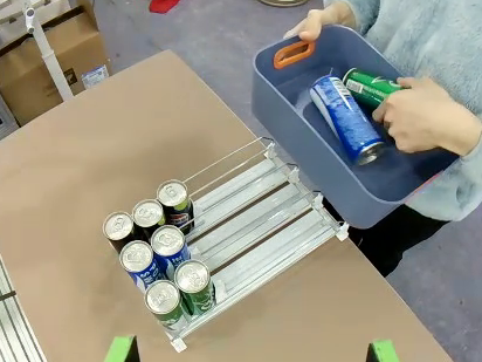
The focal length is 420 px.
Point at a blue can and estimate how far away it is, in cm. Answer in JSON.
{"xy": [341, 110], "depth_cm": 58.4}
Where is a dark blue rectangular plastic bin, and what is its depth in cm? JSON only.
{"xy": [364, 192], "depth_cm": 50.3}
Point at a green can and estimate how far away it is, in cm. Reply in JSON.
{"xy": [369, 89], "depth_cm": 58.3}
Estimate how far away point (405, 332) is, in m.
0.699
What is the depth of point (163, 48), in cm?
228.4
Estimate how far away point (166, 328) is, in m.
0.686
